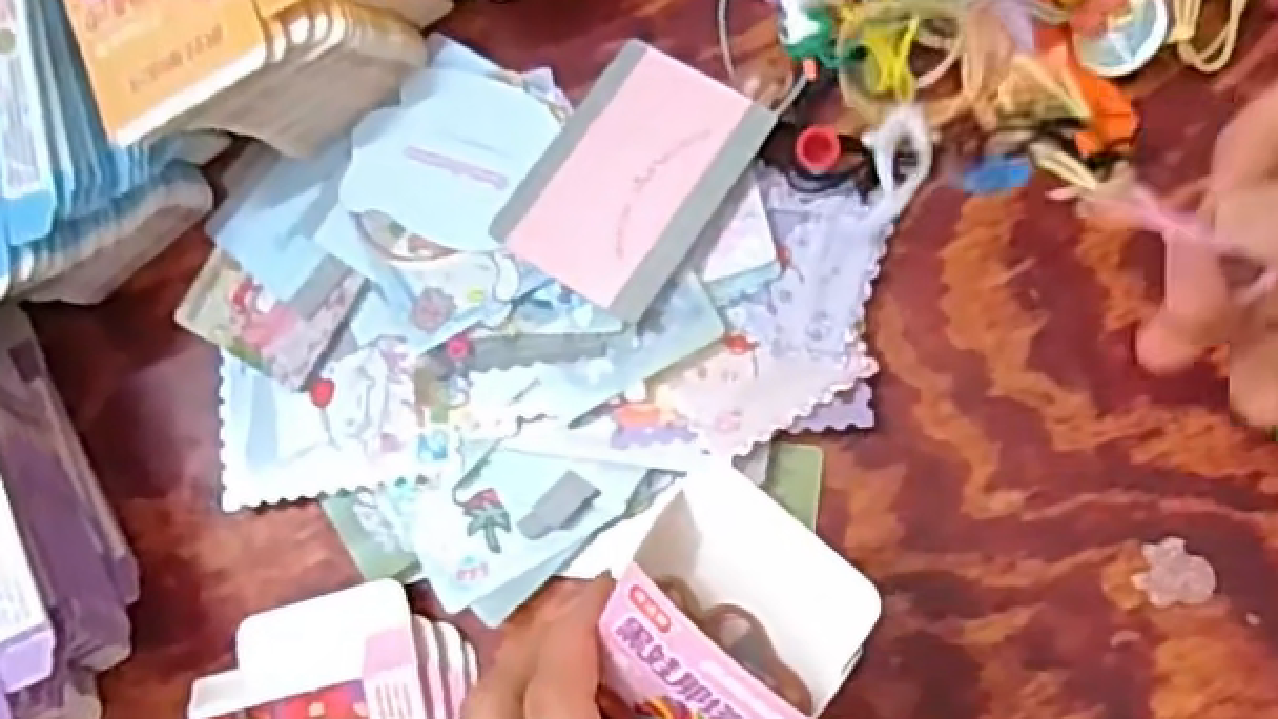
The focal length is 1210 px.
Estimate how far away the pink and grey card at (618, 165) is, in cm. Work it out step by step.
Edges: (704, 73), (560, 285)
Real size ≈ 8.7 cm
Size in the image = √((704 − 560)² + (285 − 73)²) = 256 px
Distance = focal length × real size ÷ size in the image = 1210 × 8.7 ÷ 256 = 41.1 cm
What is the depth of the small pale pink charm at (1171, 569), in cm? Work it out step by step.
Edges: (1135, 575), (1217, 575)
Real size ≈ 2.6 cm
Size in the image = 1217 − 1135 = 82 px
Distance = focal length × real size ÷ size in the image = 1210 × 2.6 ÷ 82 = 38.4 cm
